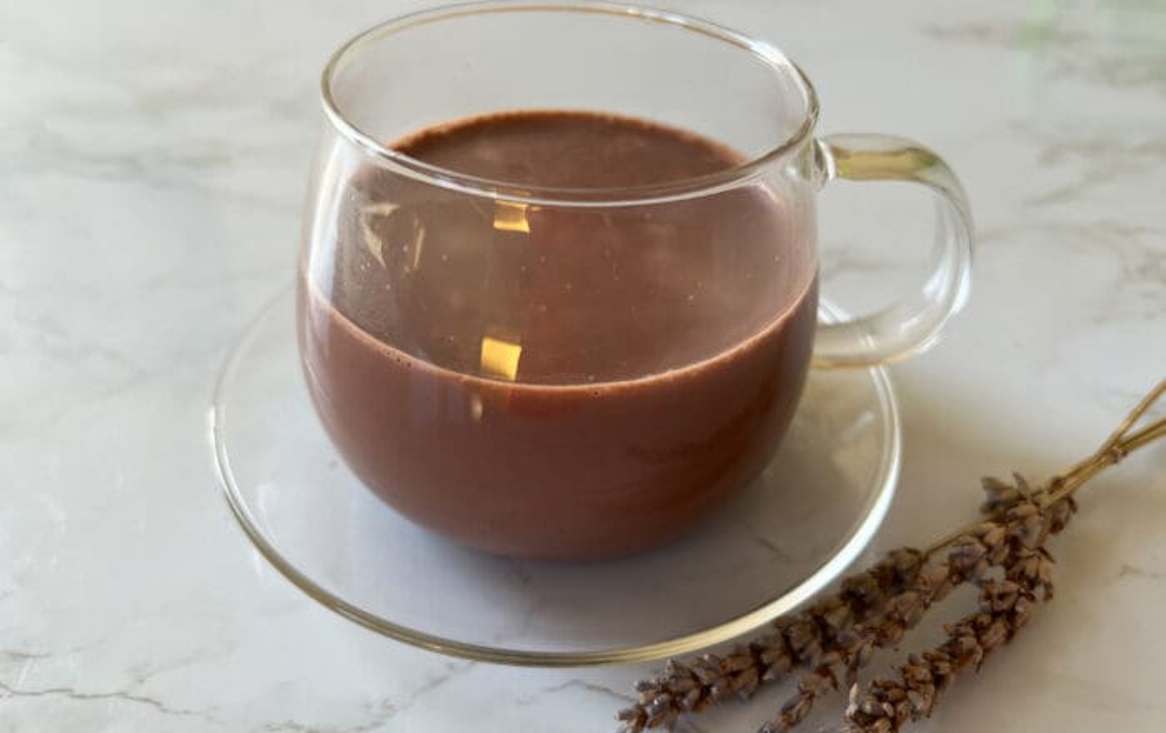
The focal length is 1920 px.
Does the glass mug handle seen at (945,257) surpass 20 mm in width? yep
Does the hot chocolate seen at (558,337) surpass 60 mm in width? yep
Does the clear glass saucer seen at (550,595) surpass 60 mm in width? yep
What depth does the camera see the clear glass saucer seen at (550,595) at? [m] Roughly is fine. 0.37 m
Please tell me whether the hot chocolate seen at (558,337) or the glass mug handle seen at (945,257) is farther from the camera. the glass mug handle
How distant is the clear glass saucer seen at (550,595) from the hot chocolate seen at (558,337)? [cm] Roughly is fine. 5 cm
